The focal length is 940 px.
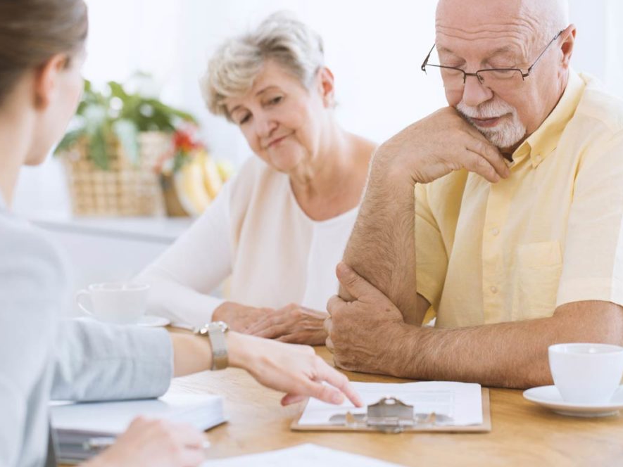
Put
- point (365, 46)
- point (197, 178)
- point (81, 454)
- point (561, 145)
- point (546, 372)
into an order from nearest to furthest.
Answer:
1. point (81, 454)
2. point (546, 372)
3. point (561, 145)
4. point (365, 46)
5. point (197, 178)

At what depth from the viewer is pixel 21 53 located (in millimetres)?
886

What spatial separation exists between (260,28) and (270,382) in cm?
129

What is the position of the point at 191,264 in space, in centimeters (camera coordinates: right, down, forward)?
(-31, 8, 243)

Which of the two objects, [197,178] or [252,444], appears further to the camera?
[197,178]

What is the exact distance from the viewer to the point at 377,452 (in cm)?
108

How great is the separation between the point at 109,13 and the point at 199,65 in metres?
0.65

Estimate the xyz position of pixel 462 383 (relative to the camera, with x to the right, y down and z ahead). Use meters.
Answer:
(0.22, 0.22, 1.39)

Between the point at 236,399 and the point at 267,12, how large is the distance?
2.33m

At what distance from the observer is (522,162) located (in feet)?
5.54

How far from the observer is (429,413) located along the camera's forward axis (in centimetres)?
120

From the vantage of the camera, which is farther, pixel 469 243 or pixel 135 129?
pixel 135 129

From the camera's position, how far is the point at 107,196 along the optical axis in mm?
3970

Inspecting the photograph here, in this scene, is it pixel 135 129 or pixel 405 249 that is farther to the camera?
pixel 135 129

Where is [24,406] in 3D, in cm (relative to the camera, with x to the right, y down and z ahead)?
(-25, 15, 82)

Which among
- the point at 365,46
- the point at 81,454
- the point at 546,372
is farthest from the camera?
the point at 365,46

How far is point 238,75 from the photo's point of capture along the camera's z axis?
2.26m

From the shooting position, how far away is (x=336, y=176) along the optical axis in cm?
241

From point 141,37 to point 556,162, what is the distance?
120 inches

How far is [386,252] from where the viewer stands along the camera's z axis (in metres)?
1.73

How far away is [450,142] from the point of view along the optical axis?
5.58 ft

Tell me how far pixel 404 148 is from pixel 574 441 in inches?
30.2

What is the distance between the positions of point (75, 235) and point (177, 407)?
289 centimetres
